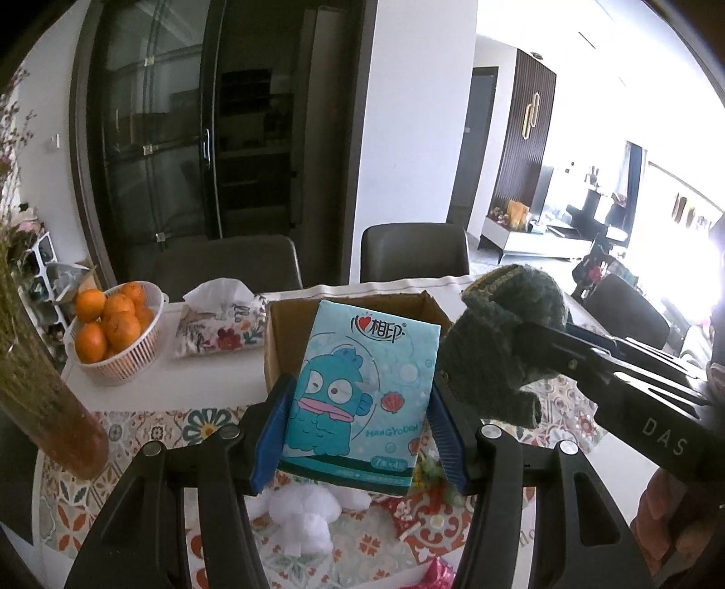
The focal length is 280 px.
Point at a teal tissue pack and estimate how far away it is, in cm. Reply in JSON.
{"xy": [358, 407], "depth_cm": 9.7}
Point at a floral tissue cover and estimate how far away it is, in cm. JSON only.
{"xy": [235, 325], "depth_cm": 45.3}
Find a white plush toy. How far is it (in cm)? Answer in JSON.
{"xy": [306, 510], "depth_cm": 23.5}
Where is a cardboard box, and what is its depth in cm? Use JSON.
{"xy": [290, 320], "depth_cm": 37.3}
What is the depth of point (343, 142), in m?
1.303
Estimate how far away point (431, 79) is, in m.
1.040
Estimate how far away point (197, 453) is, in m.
0.063
